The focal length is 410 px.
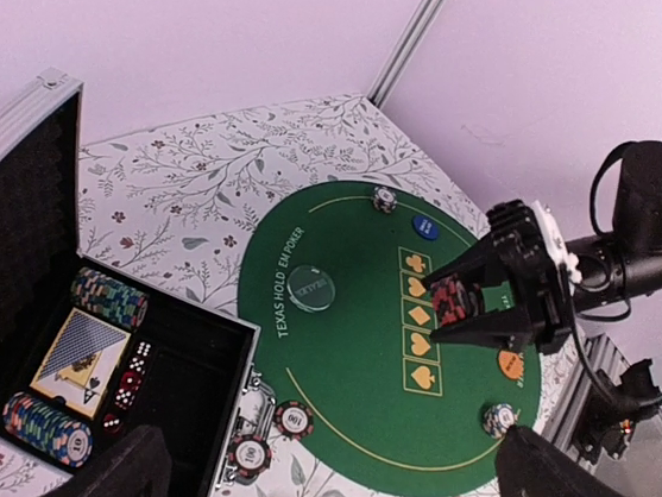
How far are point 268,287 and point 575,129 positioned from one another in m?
0.605

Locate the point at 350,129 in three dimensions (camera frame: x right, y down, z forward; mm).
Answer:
(36, -227, 749)

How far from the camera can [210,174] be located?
1.773 feet

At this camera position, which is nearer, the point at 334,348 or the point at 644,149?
the point at 644,149

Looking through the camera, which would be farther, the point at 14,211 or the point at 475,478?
the point at 475,478

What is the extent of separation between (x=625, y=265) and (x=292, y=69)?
59.5 cm

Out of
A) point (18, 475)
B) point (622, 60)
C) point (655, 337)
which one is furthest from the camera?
point (655, 337)

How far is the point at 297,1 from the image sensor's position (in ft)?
1.750

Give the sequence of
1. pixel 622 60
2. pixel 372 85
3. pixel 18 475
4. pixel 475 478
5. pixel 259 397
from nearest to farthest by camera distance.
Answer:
pixel 18 475 < pixel 259 397 < pixel 475 478 < pixel 622 60 < pixel 372 85

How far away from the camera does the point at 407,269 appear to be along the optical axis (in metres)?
0.577

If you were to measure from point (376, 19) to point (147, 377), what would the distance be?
2.278 feet

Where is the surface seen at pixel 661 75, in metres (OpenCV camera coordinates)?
(0.551, -0.288, 0.477)

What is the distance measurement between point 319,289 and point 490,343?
9.66 inches

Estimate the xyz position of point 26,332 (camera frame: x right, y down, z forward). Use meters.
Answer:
(-0.269, 0.074, 0.284)

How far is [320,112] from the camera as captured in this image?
745 mm

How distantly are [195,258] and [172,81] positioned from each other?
0.853 ft

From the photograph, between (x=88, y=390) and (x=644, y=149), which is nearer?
(x=644, y=149)

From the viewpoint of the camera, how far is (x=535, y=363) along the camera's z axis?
0.570 meters

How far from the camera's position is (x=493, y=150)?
761mm

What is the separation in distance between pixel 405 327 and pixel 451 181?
1.275 ft

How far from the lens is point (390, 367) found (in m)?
0.467

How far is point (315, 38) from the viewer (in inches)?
24.67

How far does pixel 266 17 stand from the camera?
0.523 m
